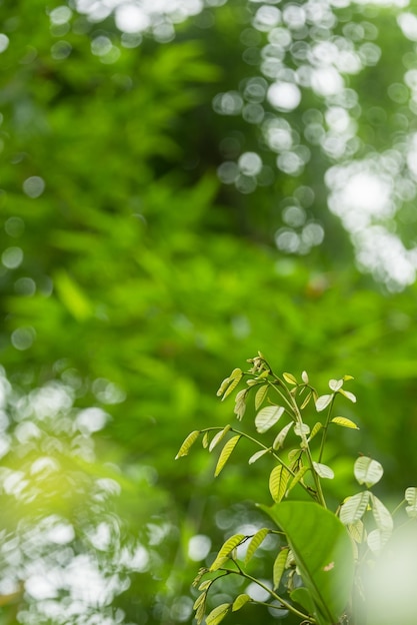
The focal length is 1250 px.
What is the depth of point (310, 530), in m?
0.756
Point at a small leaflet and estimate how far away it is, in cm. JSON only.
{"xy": [226, 454], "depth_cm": 86.0}
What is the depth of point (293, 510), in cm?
74.9
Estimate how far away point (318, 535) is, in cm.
75.8
